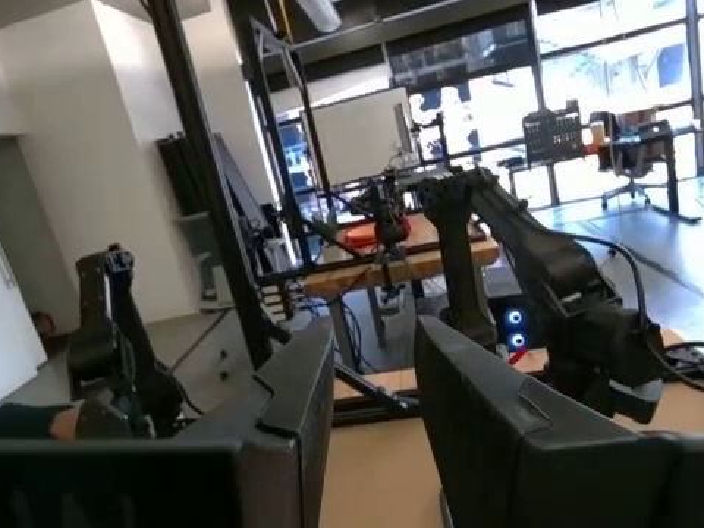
Determine whether the point at column 245, row 324 is positioned farther from the camera than the point at column 46, row 257. Answer yes or no. -> no
closest to cam between the point at column 354, row 231 and the point at column 607, row 27? Answer in a sentence. -> Measured from the camera, the closer of the point at column 354, row 231 and the point at column 607, row 27 is the point at column 354, row 231.
Estimate, in the real 3D scene, the distance from the point at column 490, row 44 to the point at column 46, row 257. [m] Answer in a sentence. -> The distance of the point at column 490, row 44 from the point at column 46, row 257 is about 4.63 meters.
What is the depth value of the point at column 607, row 197 (m)? Answer in a sentence. -> The point at column 607, row 197 sits 4.75 meters from the camera.
What distance separates the point at column 490, row 44 from the camera (m)? Answer in a sentence. -> From the lens, the point at column 490, row 44 is about 4.55 meters away.
Tell me how far into the scene the point at column 355, row 27 sits, measured from the camera. [m] Answer in a sentence. -> Measured from the camera, the point at column 355, row 27 is 4.57 meters away.
Straight-line distance, the point at column 607, row 197 to the point at column 245, row 324 (m)? Answer in a sentence. -> The 3D distance between the point at column 607, row 197 and the point at column 245, row 324 comes to 4.81 meters.
